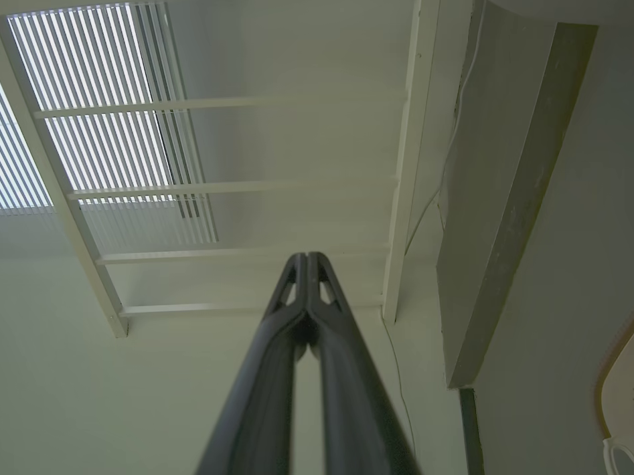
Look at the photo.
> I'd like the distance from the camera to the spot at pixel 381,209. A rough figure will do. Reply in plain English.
Judging by eye, the spot at pixel 381,209 is 1.08 m from the camera.
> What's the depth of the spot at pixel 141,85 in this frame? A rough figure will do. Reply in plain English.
Along the camera's viewing axis, the spot at pixel 141,85 is 0.81 m out.
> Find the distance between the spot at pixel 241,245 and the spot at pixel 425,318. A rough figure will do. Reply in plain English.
The distance from the spot at pixel 241,245 to the spot at pixel 425,318 is 0.64 m.
